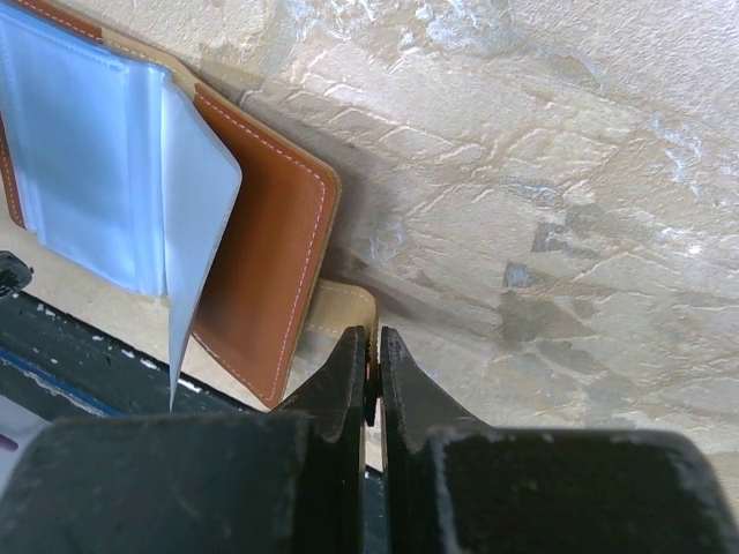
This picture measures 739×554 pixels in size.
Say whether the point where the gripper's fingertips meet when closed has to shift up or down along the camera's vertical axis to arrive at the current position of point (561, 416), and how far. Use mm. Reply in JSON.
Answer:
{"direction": "down", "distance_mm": 28}

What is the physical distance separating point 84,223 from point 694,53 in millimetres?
204

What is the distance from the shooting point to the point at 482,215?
13.2 centimetres

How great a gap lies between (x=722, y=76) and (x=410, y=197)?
7.8cm

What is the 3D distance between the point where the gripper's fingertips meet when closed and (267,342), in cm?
3.9

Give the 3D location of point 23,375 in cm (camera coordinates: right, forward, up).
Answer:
(-22.6, 28.5, -5.8)

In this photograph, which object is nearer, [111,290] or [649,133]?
[649,133]

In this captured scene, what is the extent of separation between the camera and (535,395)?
157mm

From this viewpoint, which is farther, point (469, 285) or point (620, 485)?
point (469, 285)

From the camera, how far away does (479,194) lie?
5.08 inches

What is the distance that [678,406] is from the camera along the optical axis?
0.456 feet

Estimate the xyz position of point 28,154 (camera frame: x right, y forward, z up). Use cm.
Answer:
(-13.4, 17.2, 5.0)

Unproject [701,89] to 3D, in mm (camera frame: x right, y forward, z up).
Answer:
(71, 99, 43)

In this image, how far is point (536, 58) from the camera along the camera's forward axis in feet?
0.352

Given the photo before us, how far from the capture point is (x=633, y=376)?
140 mm

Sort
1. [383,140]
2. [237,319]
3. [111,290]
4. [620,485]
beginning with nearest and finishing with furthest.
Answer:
[620,485], [383,140], [237,319], [111,290]

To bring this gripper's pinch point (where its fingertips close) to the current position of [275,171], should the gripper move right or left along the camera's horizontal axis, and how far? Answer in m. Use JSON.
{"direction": "left", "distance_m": 0.028}

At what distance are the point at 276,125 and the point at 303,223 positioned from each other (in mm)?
35

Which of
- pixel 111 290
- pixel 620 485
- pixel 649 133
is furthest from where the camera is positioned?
pixel 111 290

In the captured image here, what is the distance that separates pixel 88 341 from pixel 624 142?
0.870ft

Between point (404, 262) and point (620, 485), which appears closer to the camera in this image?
point (620, 485)

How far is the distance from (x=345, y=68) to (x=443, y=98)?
0.029 meters

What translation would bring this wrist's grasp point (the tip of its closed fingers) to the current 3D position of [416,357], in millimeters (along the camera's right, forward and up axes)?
(15, 19, -9)

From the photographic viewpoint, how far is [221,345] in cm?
17.9

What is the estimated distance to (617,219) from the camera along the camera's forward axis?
0.119 meters

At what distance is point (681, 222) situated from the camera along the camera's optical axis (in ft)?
0.372

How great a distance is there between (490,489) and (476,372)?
5.30 inches
